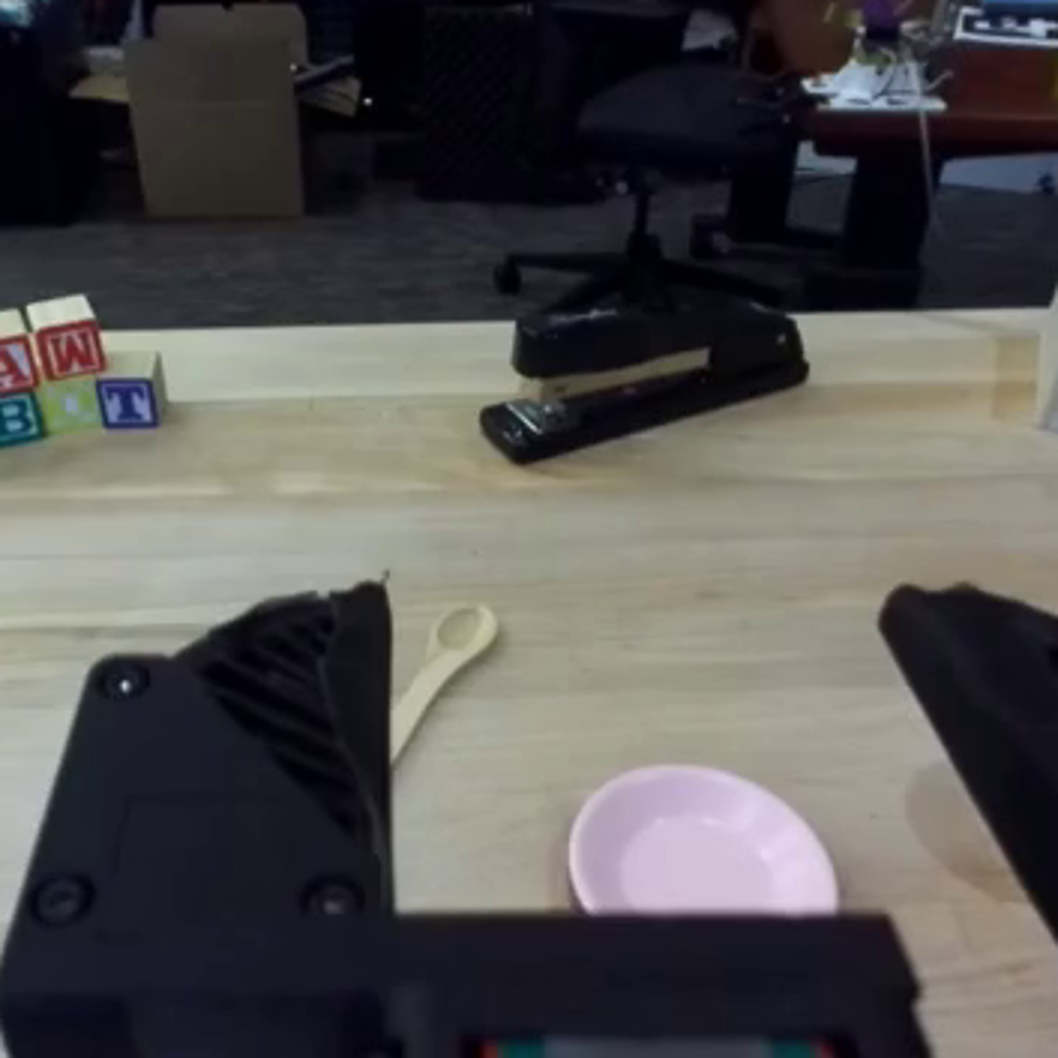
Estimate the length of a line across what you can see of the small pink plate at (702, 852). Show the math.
Real span ~ 7.7 cm
Opposite edges: (567, 839), (816, 839)
Span in pixels = 816 - 567 = 249 px
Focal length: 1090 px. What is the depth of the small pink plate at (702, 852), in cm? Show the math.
Distance = focal length * real span / span in pixels = 1090 * 7.7 / 249 = 33.7 cm
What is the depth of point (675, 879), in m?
0.34
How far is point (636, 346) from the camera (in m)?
0.54
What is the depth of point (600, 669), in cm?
41.9
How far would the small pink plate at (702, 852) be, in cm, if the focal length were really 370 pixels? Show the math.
Distance = focal length * real span / span in pixels = 370 * 7.7 / 249 = 11.4 cm
